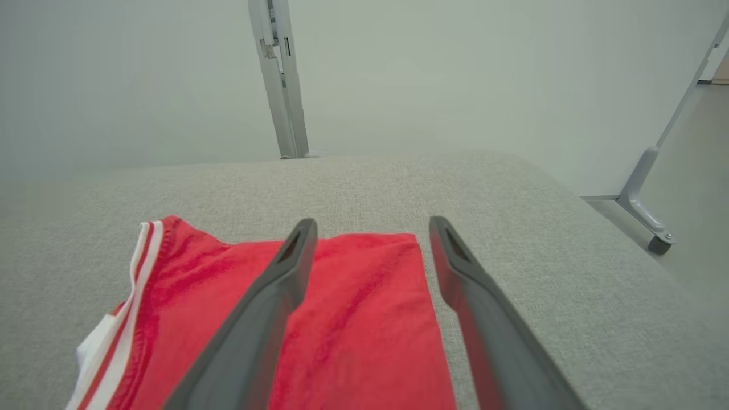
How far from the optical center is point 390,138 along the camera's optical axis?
0.726 meters

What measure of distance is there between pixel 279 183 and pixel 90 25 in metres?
0.592

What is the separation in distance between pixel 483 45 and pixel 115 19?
76.5 cm

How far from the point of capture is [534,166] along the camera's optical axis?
42.4 centimetres

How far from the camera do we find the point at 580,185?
818mm

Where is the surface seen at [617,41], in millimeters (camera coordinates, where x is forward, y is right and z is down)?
(596, 567, -363)

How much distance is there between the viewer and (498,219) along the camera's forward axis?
29.8 centimetres

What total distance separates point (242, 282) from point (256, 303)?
15.0 cm

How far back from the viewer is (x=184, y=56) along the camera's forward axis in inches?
23.02

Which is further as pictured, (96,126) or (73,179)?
(96,126)

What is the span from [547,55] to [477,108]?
0.179 meters

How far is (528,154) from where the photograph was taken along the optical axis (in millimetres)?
757

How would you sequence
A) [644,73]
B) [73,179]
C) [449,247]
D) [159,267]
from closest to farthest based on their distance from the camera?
[449,247]
[159,267]
[73,179]
[644,73]

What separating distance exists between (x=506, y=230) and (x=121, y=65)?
804mm

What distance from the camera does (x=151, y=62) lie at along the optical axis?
23.07 inches

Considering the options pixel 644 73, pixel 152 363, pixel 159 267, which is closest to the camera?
pixel 152 363

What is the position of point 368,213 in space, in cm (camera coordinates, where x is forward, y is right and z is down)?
(30.3, 0.6, 1.1)

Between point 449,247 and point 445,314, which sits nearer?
point 449,247

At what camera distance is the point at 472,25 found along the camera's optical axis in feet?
1.911

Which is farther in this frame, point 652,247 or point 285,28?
point 652,247

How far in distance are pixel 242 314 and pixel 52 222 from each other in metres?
0.391

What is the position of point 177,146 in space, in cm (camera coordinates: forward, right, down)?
(69.7, -46.8, -14.4)

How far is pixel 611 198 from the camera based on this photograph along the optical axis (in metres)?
0.847
